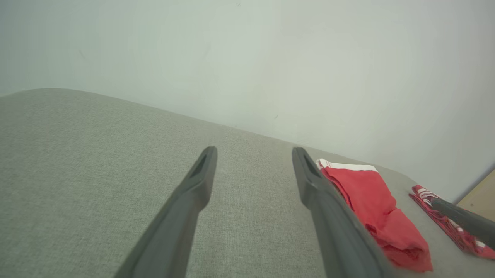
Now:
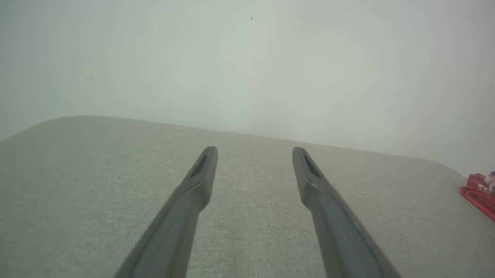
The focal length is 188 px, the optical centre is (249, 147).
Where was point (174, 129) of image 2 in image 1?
[160, 121]
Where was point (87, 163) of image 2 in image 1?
[75, 143]
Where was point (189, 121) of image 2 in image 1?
[174, 115]
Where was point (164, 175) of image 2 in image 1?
[150, 161]
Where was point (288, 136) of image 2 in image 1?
[269, 138]
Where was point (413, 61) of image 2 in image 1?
[384, 81]
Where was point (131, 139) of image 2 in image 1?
[118, 125]
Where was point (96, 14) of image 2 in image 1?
out of view
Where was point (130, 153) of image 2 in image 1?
[117, 138]
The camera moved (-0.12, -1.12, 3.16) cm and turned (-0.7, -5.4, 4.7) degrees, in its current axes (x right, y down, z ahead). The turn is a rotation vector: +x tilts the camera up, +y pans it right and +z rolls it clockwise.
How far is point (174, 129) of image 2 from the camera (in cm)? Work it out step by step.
In image 1: (160, 121)
Lens distortion: small
Corrected for the turn = (160, 121) rotated by (0.7, 5.4, -4.7) degrees = (179, 126)
Parallax in x = 179 - 174 = 5 px, too small to triangulate
Depth by eye ~ 38.2 cm
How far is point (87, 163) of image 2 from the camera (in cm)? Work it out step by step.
In image 1: (75, 143)
Lens distortion: too large to triangulate
Depth by eye ~ 25.2 cm
